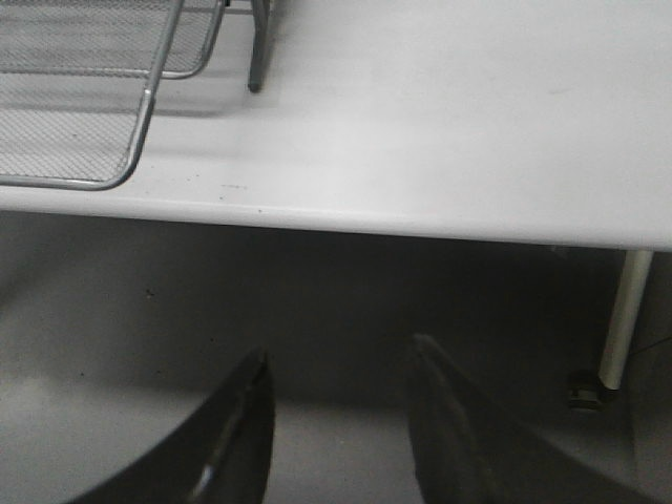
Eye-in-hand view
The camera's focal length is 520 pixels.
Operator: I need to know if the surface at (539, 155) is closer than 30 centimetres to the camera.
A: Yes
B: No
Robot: B
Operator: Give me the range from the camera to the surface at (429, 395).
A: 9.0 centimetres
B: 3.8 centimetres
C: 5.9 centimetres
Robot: A
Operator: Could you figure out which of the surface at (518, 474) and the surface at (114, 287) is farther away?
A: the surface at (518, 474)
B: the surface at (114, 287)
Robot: B
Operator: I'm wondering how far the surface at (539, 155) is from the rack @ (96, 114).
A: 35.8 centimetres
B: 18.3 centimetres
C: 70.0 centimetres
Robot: A
